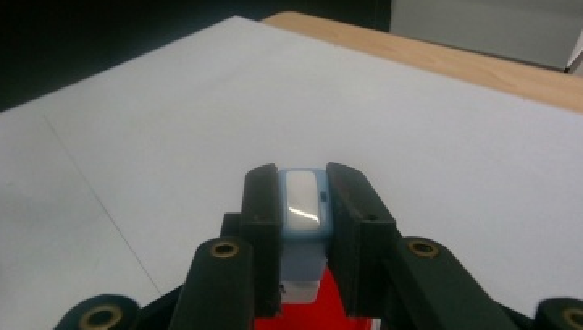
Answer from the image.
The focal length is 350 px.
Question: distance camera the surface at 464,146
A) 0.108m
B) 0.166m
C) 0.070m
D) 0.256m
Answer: D

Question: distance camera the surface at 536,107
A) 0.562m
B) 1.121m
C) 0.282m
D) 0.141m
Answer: C

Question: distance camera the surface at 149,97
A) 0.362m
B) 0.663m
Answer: A

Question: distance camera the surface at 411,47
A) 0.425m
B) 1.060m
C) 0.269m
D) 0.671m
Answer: A

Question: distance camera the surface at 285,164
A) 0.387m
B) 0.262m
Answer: B

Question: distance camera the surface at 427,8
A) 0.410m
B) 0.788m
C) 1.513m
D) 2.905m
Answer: C

